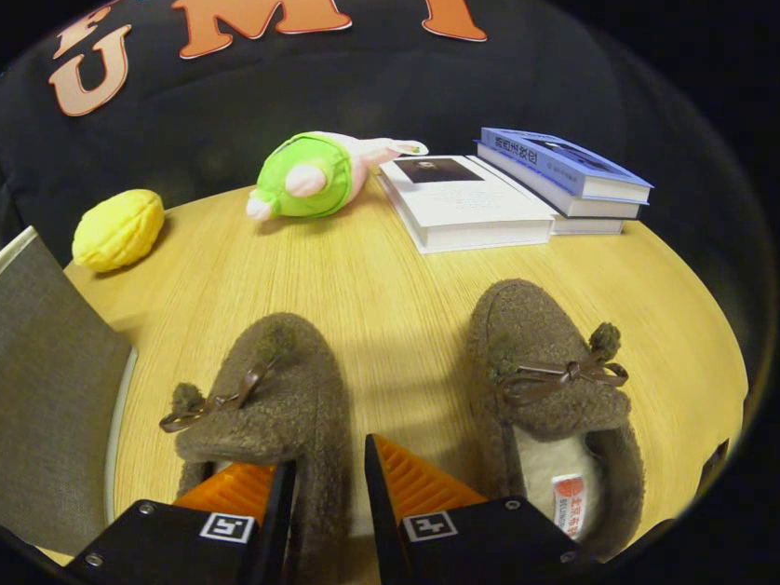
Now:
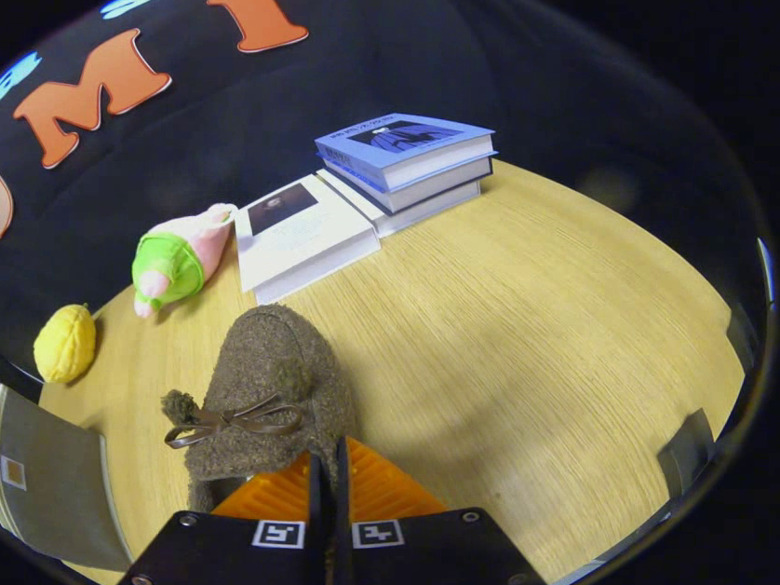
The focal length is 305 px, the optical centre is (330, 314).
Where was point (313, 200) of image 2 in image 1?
[477, 177]
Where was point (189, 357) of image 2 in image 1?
[308, 278]
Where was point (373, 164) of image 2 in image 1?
[573, 167]
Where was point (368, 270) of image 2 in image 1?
[539, 256]
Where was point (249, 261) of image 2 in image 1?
[416, 202]
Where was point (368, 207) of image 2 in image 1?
[539, 202]
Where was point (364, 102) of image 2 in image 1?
[514, 117]
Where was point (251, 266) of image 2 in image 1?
[423, 208]
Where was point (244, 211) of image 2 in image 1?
[393, 162]
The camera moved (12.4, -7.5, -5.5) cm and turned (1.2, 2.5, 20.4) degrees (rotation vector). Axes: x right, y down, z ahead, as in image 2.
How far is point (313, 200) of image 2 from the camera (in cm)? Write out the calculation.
In image 1: (477, 177)
Lens distortion: too large to triangulate
Depth ≈ 39.5 cm
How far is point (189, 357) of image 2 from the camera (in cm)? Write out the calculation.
In image 1: (308, 278)
Lens distortion: too large to triangulate
Depth ≈ 33.3 cm
